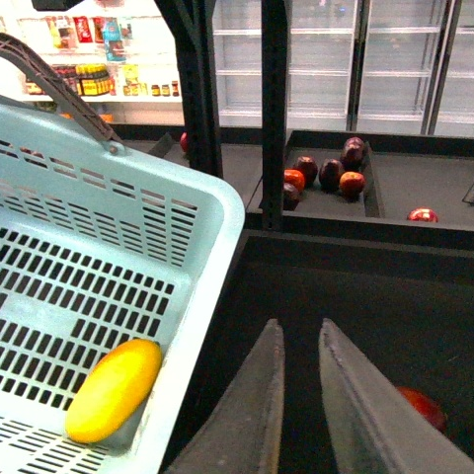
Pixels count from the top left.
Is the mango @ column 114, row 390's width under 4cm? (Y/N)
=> N
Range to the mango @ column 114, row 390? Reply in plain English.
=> I'd say 37.8cm.
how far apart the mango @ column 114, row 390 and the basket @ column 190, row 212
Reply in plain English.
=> It's about 18.7cm.
